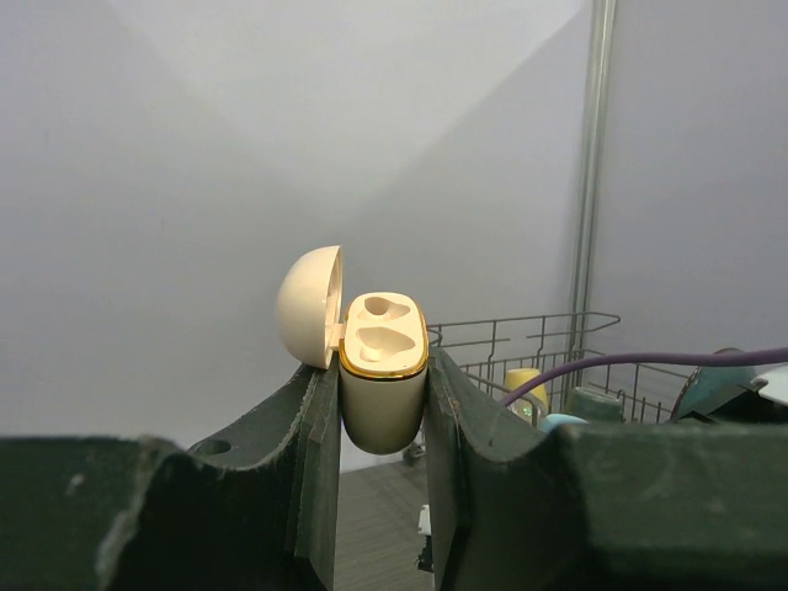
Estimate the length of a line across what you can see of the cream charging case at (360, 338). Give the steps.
Real span ≈ 5.2 cm
Endpoints: (302, 256), (420, 423)
Apparent span = sqrt((420 - 302)^2 + (423 - 256)^2) = 204 px
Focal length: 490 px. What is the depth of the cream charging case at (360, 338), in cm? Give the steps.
Distance from the camera = focal length * real span / apparent span = 490 * 5.2 / 204 = 12.5 cm
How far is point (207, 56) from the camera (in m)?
0.632
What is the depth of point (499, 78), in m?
0.865
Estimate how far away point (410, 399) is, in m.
0.118
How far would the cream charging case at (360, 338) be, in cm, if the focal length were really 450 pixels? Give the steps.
Distance from the camera = focal length * real span / apparent span = 450 * 5.2 / 204 = 11.5 cm
